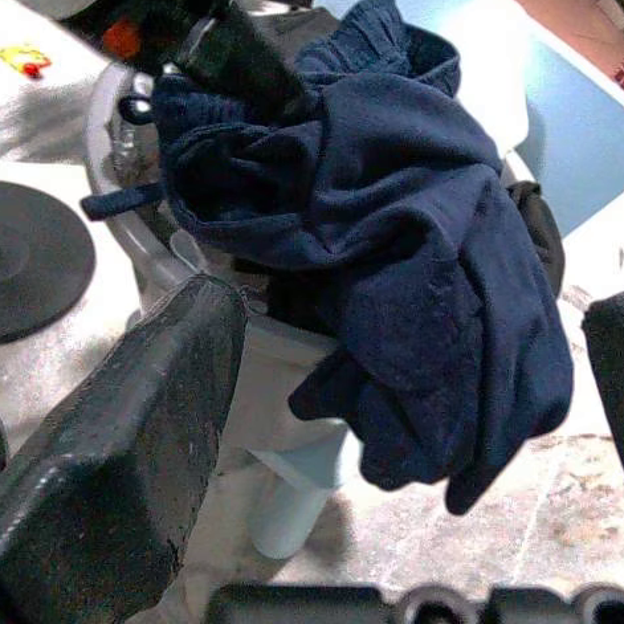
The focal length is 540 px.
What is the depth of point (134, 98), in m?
0.340
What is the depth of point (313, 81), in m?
0.288
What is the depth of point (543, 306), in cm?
27.3
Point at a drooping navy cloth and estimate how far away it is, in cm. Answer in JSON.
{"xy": [374, 194], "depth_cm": 24.4}
